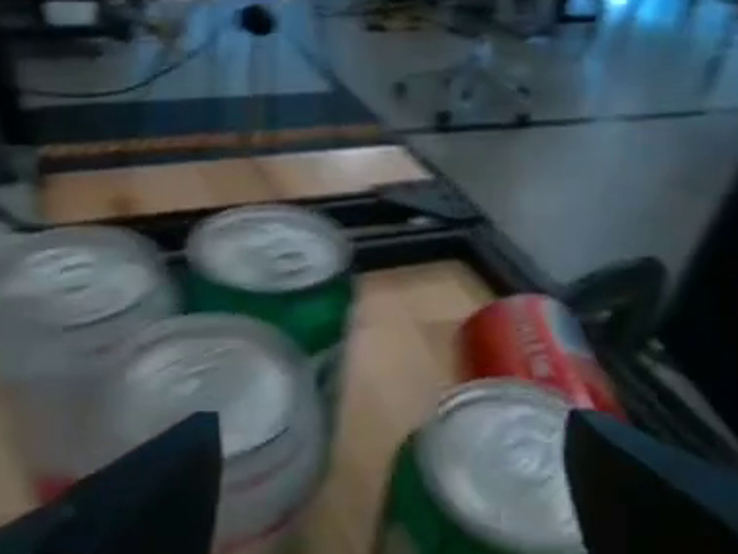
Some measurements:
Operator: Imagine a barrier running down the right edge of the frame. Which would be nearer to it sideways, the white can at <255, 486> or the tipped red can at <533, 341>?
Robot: the tipped red can
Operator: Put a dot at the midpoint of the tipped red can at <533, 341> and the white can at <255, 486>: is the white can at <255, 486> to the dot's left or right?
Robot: left
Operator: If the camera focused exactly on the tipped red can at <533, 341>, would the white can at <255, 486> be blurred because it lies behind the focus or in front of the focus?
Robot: in front of the focus
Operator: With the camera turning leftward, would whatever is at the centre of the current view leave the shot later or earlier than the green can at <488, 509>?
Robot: later
